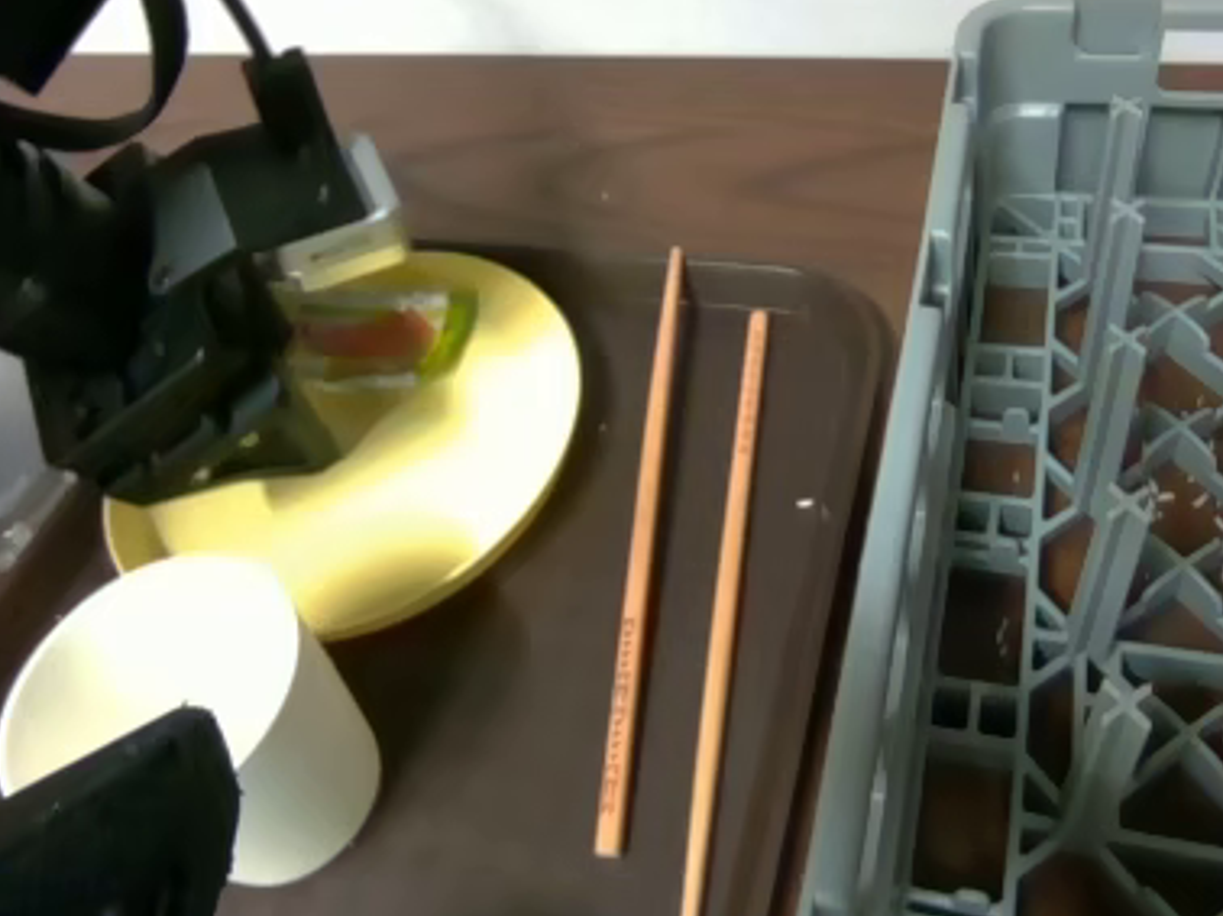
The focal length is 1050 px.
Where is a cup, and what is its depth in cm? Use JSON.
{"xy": [189, 632], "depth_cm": 28.7}
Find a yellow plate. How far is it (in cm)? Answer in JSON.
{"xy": [373, 532], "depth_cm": 38.7}
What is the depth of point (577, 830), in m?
0.31
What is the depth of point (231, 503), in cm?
40.4
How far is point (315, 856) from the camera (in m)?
0.31
